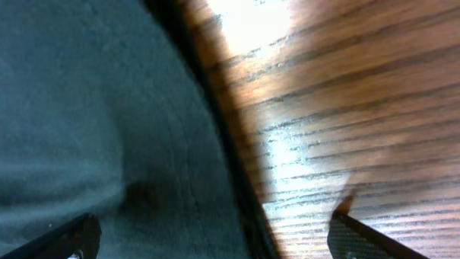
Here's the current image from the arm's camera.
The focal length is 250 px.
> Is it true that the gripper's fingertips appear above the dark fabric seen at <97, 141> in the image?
No.
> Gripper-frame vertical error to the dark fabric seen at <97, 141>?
The up/down move of the end effector in its own frame that lines it up with the dark fabric seen at <97, 141> is 2.8 centimetres up.
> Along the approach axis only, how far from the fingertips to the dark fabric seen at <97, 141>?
The approach depth from the fingertips to the dark fabric seen at <97, 141> is about 1.7 centimetres.
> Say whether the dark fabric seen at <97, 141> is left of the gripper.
yes
